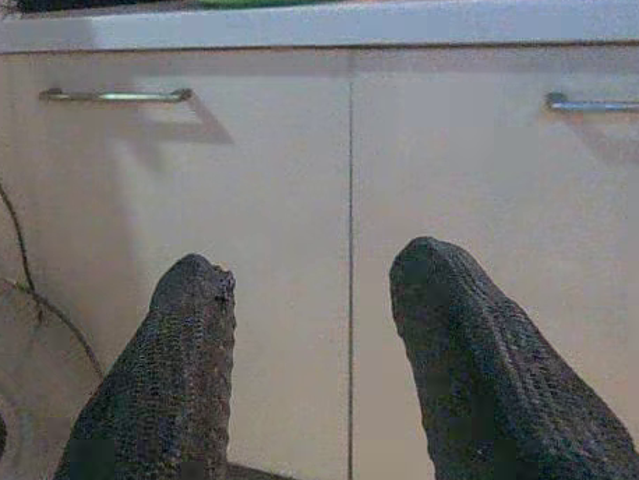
point (544, 233) z-depth = 58.8 centimeters.
point (349, 466) observed depth = 85.6 centimeters.
point (349, 408) distance from viewpoint = 79.0 centimeters.
point (184, 180) observed depth = 69.5 centimeters.
est. distance point (349, 466) to point (349, 408) = 12.7 centimeters.
